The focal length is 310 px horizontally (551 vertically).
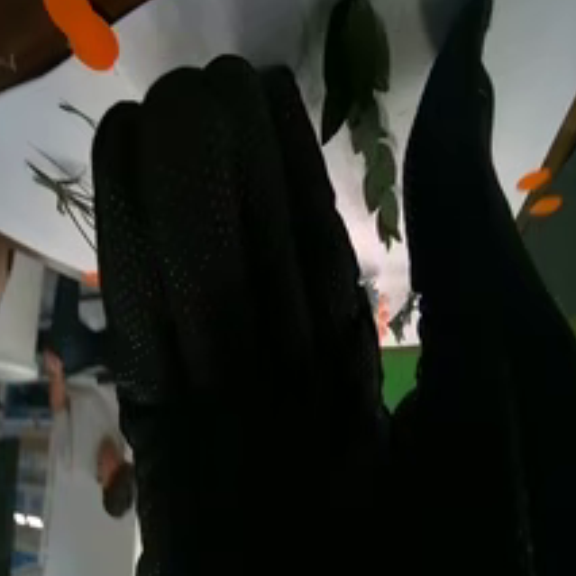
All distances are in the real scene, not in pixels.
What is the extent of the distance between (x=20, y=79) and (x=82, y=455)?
2145mm

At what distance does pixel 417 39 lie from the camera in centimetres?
9.8

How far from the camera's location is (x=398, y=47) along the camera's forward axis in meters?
0.100

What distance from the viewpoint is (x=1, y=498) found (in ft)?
2.341

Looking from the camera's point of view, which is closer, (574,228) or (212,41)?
(212,41)

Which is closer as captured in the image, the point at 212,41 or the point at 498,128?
the point at 212,41

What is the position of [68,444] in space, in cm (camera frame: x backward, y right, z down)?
(-186.0, -134.1, 54.0)

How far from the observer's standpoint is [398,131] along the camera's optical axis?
12.7cm

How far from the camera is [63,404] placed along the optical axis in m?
1.839

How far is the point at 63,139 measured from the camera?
0.133m

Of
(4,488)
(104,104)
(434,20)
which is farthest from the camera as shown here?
(4,488)

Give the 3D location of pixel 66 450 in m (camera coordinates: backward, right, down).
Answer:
(-1.864, -1.360, 0.560)

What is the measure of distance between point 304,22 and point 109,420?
7.196ft

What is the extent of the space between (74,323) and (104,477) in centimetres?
56.6

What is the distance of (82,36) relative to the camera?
0.323 feet

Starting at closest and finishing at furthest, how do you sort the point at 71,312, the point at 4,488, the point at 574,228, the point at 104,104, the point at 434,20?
the point at 434,20, the point at 104,104, the point at 574,228, the point at 4,488, the point at 71,312

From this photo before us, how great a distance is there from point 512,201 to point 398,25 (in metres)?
0.115

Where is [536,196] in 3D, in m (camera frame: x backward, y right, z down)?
(-0.162, 0.133, -0.028)

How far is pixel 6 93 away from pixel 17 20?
29 millimetres

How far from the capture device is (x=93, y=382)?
1.917 metres

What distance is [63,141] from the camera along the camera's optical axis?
0.135 metres

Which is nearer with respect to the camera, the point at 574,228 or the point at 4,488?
the point at 574,228

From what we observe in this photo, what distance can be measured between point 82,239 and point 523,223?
281mm
